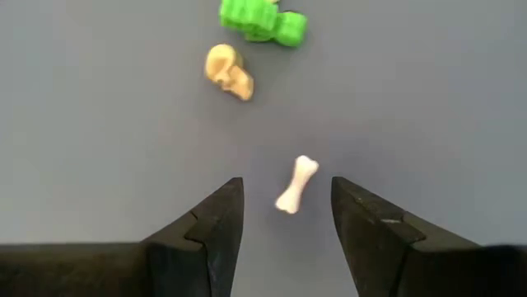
If y increases upward from the bottom of the image, is the y of the white bone located at x=296, y=185 minus the y of the cream skull located at x=228, y=72 negative or positive? negative
With y growing downward, would a filter keeping objects whose y is greater than the y of the cream skull located at x=228, y=72 keep the white bone located at x=296, y=185? yes
